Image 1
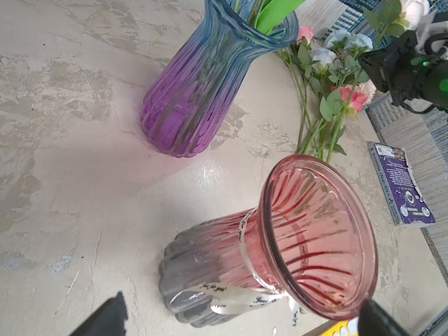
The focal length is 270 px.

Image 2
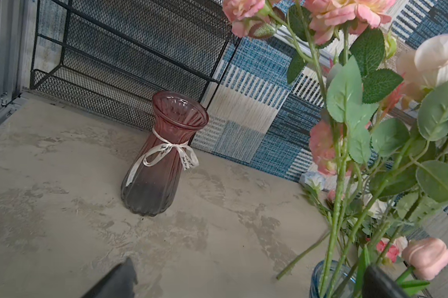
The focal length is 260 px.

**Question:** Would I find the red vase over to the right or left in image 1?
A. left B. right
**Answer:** B.

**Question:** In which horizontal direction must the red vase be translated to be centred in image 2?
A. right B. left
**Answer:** A.

